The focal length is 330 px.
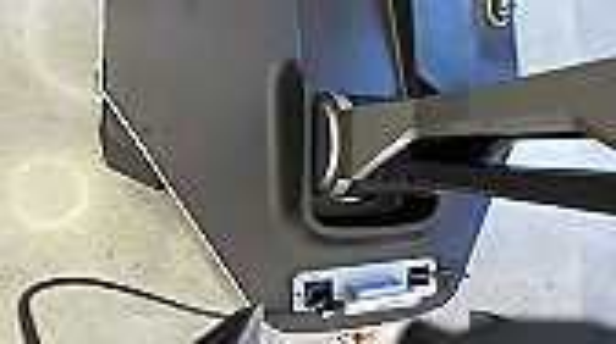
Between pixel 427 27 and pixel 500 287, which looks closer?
pixel 427 27

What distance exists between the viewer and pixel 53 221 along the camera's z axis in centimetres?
62.6

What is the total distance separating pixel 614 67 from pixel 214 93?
1.150 feet

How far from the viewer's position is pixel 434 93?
50.8 cm

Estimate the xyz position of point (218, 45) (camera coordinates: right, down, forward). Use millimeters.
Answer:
(-108, -152, 400)

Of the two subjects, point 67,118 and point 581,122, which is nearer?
point 581,122

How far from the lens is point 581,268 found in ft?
3.783

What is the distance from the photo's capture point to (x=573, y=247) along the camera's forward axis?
1.142 meters

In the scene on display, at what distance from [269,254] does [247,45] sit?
25.8 centimetres

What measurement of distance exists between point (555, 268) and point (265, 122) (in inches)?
46.96

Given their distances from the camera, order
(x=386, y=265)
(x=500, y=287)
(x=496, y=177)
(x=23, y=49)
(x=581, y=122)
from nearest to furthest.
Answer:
(x=581, y=122) < (x=496, y=177) < (x=386, y=265) < (x=23, y=49) < (x=500, y=287)

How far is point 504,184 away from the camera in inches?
8.87

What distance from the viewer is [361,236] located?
0.424 m

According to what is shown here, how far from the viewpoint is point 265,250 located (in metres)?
0.400

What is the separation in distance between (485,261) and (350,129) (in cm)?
87.5

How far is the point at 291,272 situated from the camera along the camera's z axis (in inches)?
16.17

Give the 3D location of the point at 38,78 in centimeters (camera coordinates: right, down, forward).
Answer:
(-48.4, -16.8, 59.6)

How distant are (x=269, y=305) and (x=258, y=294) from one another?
0.019 m

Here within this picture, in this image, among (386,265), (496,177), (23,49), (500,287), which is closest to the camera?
(496,177)

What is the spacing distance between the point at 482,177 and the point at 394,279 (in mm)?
269

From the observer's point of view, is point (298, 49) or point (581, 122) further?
point (298, 49)

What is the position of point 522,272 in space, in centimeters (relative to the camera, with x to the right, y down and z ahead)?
(68.3, 32.1, 105.8)

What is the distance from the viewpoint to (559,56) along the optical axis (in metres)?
1.070
